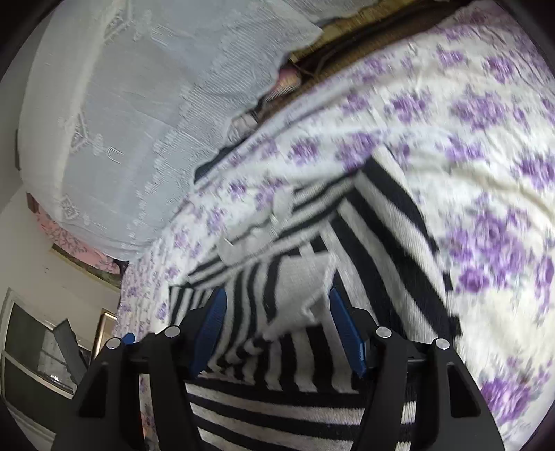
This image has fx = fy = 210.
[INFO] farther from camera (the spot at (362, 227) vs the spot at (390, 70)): The spot at (390, 70)
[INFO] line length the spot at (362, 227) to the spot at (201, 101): 0.532 m
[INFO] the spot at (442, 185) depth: 0.128 m
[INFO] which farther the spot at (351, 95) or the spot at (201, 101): The spot at (201, 101)
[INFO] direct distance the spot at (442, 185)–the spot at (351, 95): 0.188 m
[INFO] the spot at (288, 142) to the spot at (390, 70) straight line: 0.186 m
